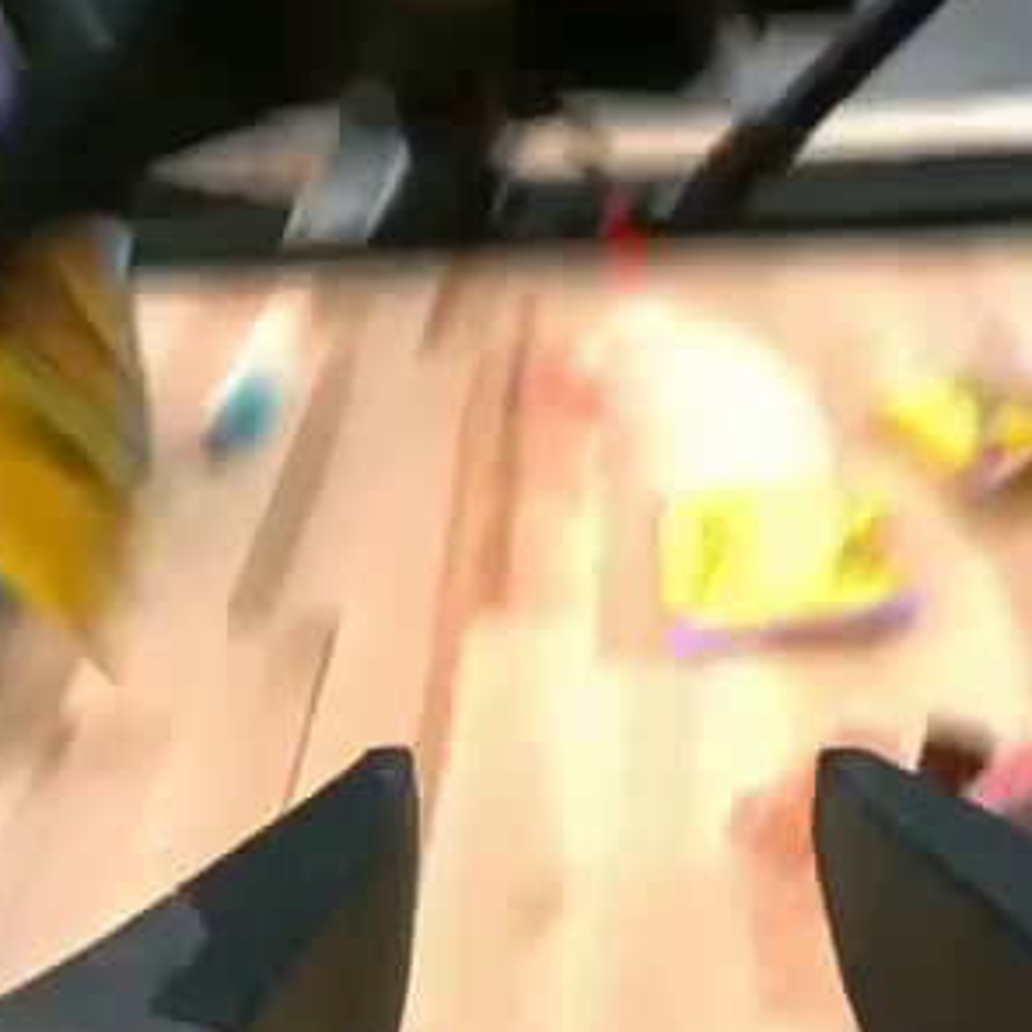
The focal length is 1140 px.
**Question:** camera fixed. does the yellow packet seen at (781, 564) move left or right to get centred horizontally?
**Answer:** left

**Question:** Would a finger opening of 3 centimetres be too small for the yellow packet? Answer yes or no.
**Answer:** yes

